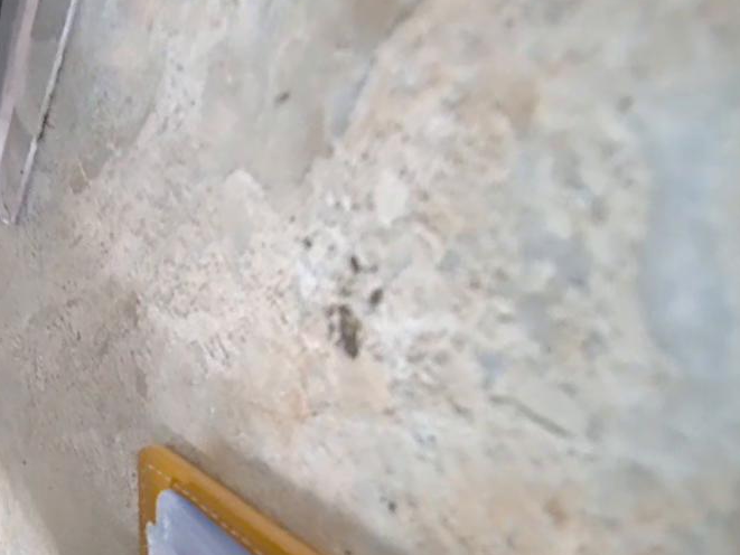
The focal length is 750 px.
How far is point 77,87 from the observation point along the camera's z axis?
0.154 meters

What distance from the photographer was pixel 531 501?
75mm

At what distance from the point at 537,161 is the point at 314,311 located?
34 mm

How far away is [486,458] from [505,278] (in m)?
0.016

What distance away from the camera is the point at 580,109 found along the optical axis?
0.237 feet

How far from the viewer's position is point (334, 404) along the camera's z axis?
95 mm

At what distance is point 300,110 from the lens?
0.327 feet

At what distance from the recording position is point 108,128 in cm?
14.4

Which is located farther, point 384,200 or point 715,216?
point 384,200

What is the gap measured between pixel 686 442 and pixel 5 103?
6.31 inches

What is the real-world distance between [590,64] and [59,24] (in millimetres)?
119

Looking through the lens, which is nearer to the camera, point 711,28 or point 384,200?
point 711,28

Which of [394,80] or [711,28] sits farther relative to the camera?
[394,80]

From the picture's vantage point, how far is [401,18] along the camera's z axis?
3.43 inches

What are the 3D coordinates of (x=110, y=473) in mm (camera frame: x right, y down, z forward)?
(-55, 39, 151)

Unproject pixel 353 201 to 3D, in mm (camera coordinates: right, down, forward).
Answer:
(-3, -7, 92)

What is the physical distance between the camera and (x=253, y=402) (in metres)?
0.109

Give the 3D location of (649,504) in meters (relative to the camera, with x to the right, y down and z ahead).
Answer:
(0.021, 0.018, 0.067)

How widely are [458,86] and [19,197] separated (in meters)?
0.141

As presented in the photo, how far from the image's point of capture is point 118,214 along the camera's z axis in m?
0.142

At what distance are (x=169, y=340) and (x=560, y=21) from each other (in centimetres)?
7.9
